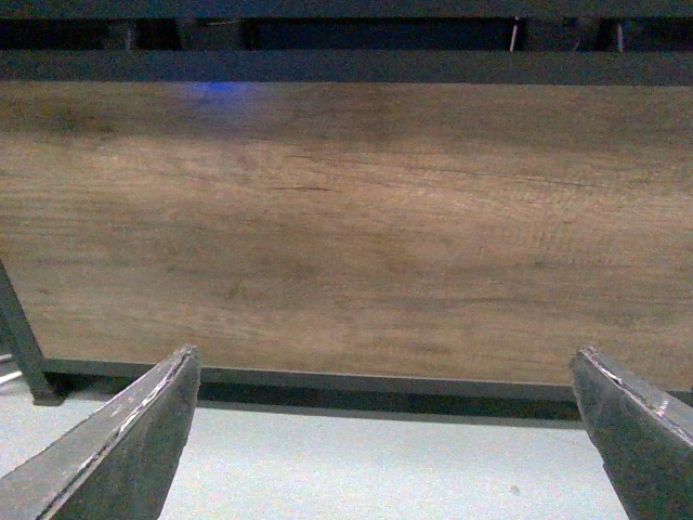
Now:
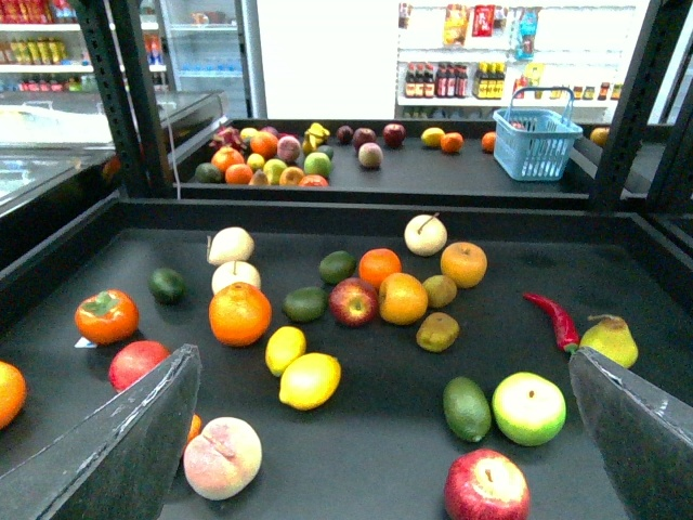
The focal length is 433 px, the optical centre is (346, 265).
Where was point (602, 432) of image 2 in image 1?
on the gripper
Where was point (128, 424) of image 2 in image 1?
on the gripper
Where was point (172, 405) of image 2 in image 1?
on the gripper
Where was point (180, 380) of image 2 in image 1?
on the gripper
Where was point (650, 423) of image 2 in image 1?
on the gripper
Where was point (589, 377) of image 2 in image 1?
on the gripper
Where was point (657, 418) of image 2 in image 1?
on the gripper
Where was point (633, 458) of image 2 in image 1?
on the gripper
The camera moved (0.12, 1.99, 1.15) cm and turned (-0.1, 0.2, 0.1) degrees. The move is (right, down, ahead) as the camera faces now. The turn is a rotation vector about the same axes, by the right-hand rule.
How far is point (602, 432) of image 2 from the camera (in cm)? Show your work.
In image 1: it moves with the camera, so can't triangulate
Depth by eye ≈ 9.1 cm
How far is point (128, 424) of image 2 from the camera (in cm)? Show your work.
In image 1: it moves with the camera, so can't triangulate
Depth by eye ≈ 7.3 cm
